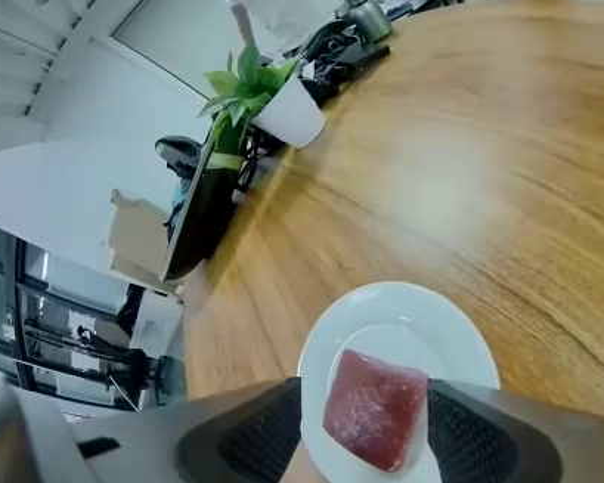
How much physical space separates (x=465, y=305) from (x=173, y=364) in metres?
3.414

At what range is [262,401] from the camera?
66mm

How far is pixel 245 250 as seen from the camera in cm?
40.1

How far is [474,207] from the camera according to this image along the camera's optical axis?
0.127 m

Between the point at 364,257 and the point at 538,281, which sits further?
the point at 364,257

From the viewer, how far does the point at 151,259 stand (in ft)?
8.915

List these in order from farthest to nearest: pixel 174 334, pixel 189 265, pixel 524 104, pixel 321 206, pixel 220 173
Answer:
pixel 174 334
pixel 189 265
pixel 220 173
pixel 321 206
pixel 524 104

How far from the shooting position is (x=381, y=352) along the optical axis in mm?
132

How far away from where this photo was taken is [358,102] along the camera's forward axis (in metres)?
0.336

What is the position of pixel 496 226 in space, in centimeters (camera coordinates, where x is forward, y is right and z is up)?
(10.9, 12.2, 1.4)

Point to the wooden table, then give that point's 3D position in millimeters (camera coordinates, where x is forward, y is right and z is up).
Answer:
(548, 173), at (92, 157, 55)

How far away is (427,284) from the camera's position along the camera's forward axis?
0.132 m

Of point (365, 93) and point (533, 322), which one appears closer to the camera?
point (533, 322)

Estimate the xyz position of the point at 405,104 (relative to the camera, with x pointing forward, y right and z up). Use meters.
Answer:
(0.242, 0.118, 0.176)

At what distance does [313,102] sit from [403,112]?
0.589ft

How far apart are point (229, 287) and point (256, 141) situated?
1.034 feet

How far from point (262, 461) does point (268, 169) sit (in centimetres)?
50.7

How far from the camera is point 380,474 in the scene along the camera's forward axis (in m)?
0.088

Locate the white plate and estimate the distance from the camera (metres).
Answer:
(462,344), 0.091 metres
